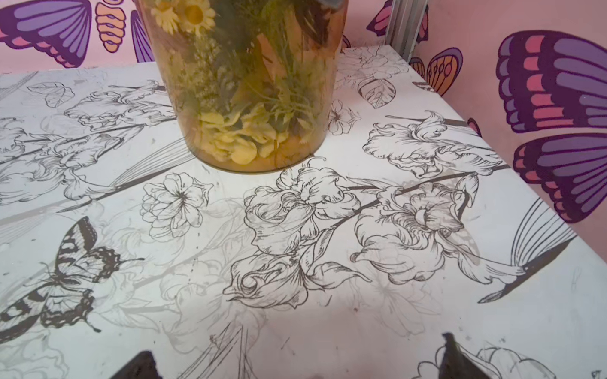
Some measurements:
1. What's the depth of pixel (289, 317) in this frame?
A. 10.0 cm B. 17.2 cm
B. 17.2 cm
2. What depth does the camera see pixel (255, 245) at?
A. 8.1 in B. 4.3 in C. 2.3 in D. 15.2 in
A. 8.1 in
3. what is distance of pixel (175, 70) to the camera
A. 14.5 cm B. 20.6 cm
B. 20.6 cm
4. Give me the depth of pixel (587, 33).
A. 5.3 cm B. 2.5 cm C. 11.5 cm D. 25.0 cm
D. 25.0 cm
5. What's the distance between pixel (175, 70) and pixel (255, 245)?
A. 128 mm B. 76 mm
A. 128 mm
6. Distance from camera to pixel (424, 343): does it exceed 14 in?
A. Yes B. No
B. No
